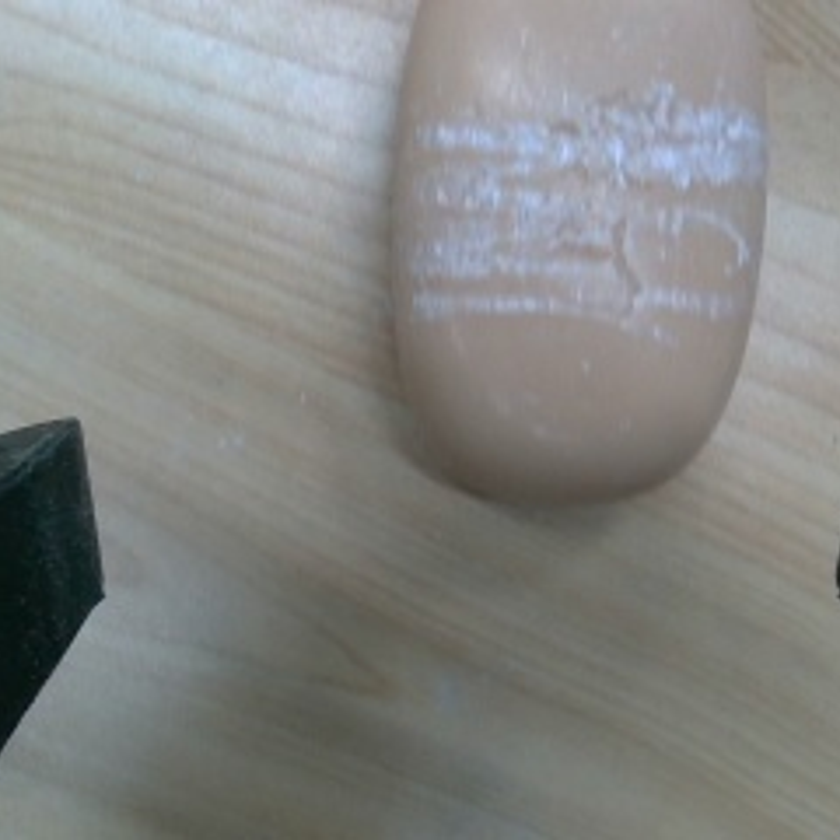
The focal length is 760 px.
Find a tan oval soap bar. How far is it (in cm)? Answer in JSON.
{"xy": [579, 190], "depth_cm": 10.2}
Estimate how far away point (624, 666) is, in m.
0.141
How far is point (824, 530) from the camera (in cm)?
14.1
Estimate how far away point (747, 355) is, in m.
0.135
